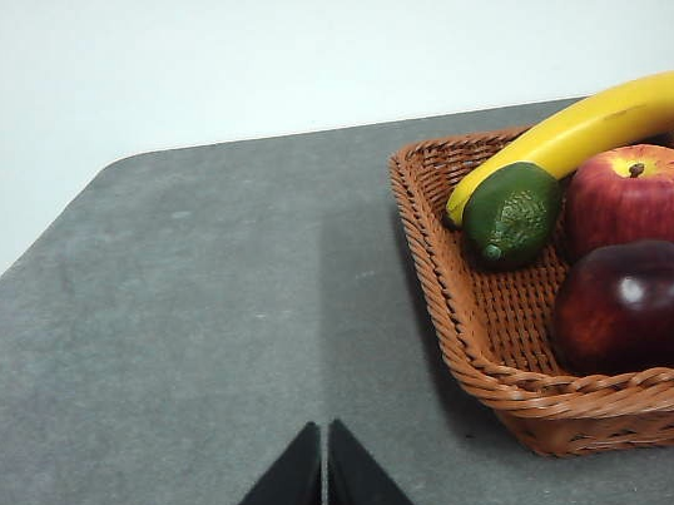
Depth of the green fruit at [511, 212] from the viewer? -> About 33.7 centimeters
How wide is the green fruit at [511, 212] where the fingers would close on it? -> About 5.3 centimeters
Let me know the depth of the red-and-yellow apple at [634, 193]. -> About 30.2 centimeters
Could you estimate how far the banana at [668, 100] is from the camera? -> About 35.9 centimeters
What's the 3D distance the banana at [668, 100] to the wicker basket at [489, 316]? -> About 18.4 centimeters
